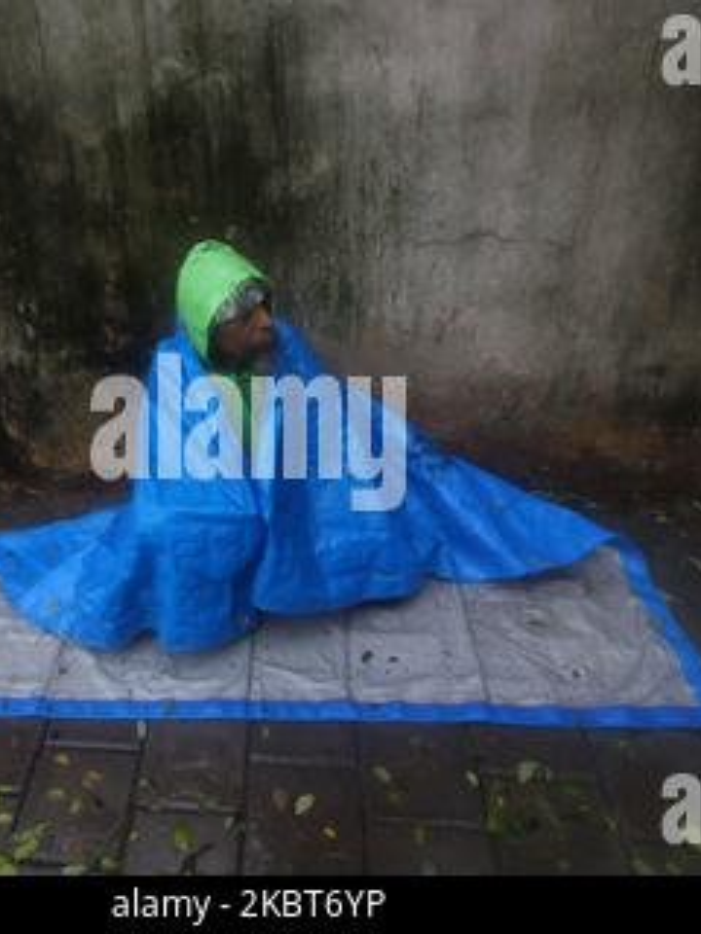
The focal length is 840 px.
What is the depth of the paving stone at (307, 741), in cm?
288.9
